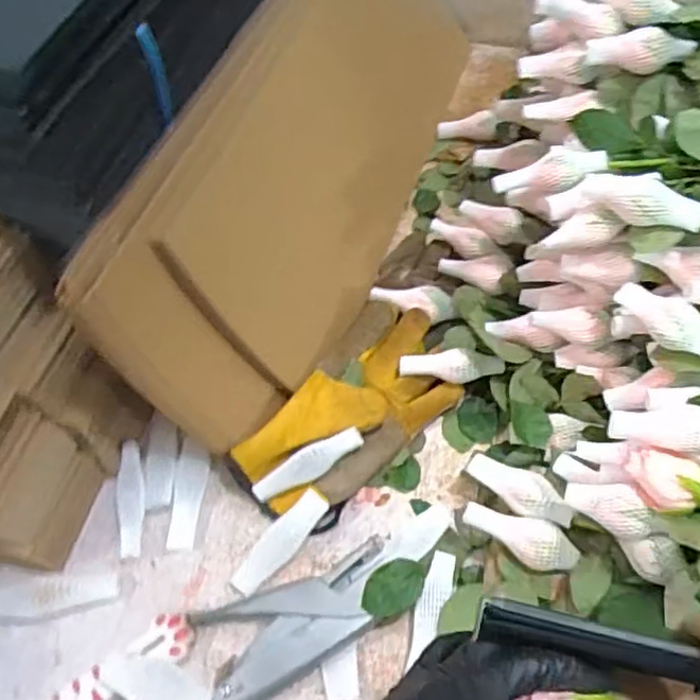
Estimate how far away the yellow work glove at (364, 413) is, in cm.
56.8
